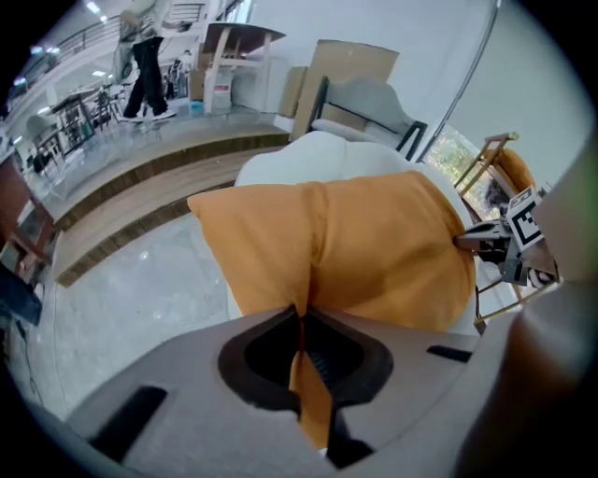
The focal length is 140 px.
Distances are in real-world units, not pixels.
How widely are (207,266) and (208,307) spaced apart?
0.157 m

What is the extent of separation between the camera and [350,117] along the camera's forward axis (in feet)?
2.403

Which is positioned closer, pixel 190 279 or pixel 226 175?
pixel 190 279

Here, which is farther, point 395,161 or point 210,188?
point 210,188

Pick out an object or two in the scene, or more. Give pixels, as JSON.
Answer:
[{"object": "cushion", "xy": [373, 251]}]

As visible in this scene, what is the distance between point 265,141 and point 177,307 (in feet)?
3.797

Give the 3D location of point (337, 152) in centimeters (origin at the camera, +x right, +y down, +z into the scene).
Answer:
(13.5, -29.8, 43.5)

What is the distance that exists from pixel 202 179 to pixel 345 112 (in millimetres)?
989

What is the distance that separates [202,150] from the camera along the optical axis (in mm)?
693

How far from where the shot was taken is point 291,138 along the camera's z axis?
109.3cm

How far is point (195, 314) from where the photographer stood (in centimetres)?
38.3

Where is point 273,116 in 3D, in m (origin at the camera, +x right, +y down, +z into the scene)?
(-0.248, -1.195, 1.110)

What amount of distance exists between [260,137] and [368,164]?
0.854m

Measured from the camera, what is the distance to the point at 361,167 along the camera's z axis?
0.445m

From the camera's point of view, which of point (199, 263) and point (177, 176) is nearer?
point (199, 263)

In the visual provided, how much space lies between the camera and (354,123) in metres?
0.741

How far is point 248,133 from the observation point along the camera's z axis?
0.855 meters

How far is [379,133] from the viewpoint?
27.18 inches
